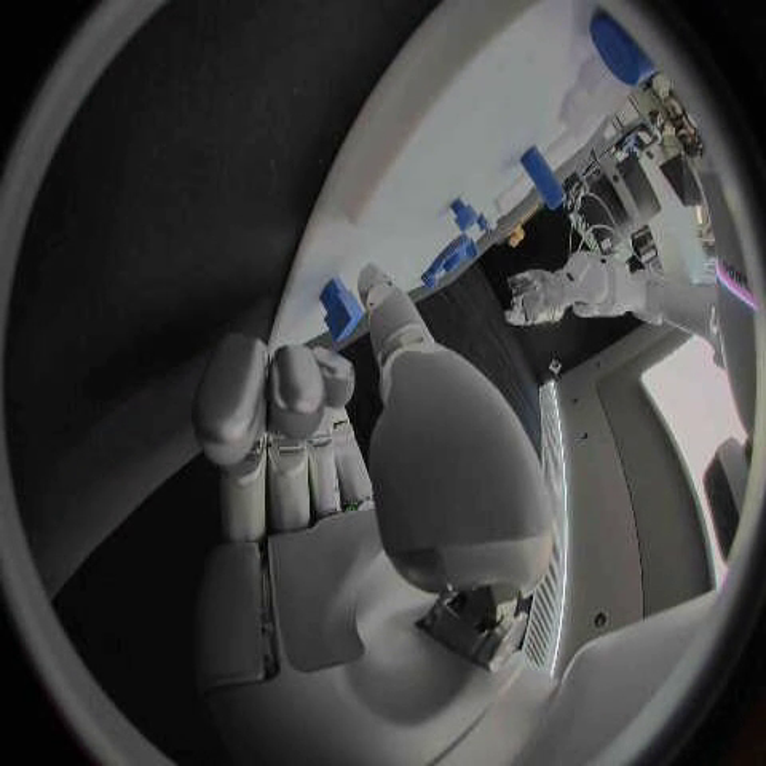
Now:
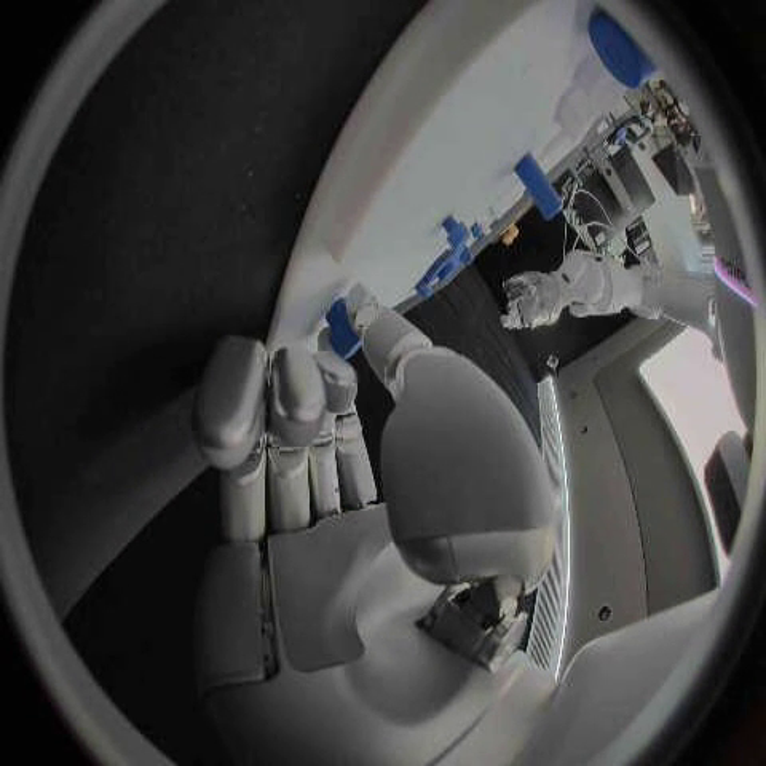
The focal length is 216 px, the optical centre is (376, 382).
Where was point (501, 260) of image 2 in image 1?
[507, 260]
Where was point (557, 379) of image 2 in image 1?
[559, 384]
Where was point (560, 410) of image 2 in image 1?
[562, 415]
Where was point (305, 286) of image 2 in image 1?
[320, 253]
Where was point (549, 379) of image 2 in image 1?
[551, 383]
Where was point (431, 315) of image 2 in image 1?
[432, 313]
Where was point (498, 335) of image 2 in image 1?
[501, 335]
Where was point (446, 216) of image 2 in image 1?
[454, 198]
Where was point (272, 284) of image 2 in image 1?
[287, 249]
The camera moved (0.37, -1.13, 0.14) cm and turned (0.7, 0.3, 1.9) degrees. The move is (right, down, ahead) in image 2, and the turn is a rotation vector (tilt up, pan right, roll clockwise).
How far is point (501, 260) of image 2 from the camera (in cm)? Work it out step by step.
Match in image 1: (507, 260)
Lens distortion: too large to triangulate
Depth ≈ 230.0 cm
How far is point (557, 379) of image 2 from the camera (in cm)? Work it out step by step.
Match in image 1: (559, 384)
Lens distortion: too large to triangulate
Depth ≈ 224.5 cm
